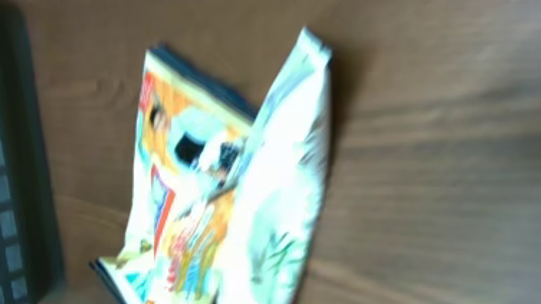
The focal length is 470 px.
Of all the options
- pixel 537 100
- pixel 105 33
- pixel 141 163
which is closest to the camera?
pixel 537 100

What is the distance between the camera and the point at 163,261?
0.342m

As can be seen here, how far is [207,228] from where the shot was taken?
333mm

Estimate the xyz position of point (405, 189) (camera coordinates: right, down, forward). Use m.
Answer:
(0.079, 0.022, 0.264)

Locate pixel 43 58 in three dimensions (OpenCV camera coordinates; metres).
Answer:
(-0.226, -0.094, 0.501)

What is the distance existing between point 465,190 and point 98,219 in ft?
1.219

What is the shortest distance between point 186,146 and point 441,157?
169 mm

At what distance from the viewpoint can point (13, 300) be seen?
50.3 cm

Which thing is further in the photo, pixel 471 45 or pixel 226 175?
pixel 226 175

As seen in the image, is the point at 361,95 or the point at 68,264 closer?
the point at 361,95

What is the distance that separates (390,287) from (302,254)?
0.203 feet

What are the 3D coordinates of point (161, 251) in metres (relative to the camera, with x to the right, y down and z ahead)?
(-0.076, 0.071, 0.340)

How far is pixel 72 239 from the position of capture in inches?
20.82

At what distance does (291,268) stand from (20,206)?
33.0 centimetres

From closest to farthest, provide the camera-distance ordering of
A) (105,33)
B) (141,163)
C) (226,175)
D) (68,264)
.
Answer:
(226,175) < (141,163) < (105,33) < (68,264)

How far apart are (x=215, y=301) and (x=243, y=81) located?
18.3cm

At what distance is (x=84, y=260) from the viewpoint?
52.1 centimetres

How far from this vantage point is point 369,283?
291 millimetres

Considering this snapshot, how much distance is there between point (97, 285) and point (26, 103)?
20.4cm

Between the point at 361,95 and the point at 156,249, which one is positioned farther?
the point at 156,249

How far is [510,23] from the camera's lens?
21.5 cm

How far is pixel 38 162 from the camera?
1.722 ft

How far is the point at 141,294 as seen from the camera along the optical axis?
1.299 feet
